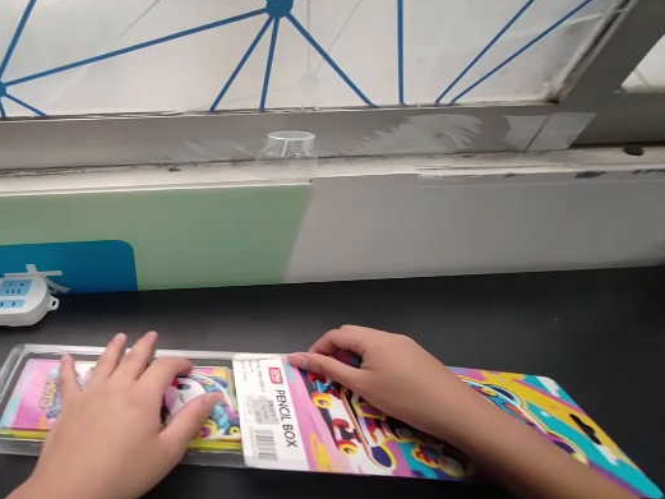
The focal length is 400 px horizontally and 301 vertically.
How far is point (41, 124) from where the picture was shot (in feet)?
1.09

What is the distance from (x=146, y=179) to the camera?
387mm

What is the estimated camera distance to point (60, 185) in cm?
35.1

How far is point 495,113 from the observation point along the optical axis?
0.54 m

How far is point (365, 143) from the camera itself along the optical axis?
1.644 ft

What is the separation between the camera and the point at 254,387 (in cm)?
32.3

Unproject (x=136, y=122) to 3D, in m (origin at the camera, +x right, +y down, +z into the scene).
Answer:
(-0.189, -0.177, 0.382)

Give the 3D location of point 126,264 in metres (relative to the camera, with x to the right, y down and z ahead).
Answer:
(-0.226, 0.022, 0.426)

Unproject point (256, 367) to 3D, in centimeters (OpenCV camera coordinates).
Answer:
(-5.9, 13.2, 34.1)

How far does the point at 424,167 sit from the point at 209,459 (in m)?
0.41

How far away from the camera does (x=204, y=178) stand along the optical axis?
405 millimetres

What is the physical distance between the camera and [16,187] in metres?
0.33

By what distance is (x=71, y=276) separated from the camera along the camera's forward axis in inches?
16.12

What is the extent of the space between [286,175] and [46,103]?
256 mm
